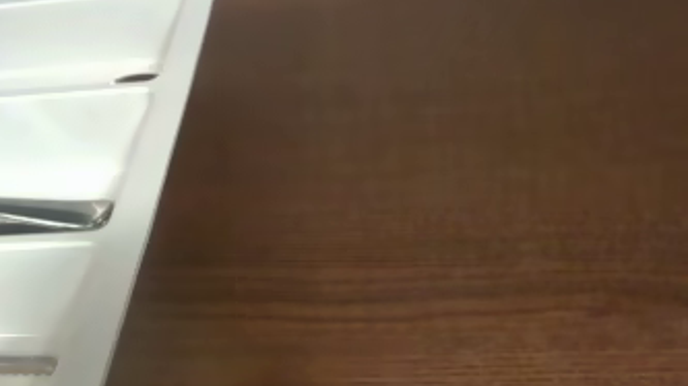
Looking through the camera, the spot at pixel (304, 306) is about 0.315 m away.
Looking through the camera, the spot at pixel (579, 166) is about 0.357 m away.
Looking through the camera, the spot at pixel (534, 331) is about 0.291 m away.
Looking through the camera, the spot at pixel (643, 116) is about 0.377 m away.
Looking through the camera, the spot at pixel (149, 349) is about 0.309 m away.
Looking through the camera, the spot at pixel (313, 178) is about 0.380 m away.
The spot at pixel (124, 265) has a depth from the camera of 0.252 m.
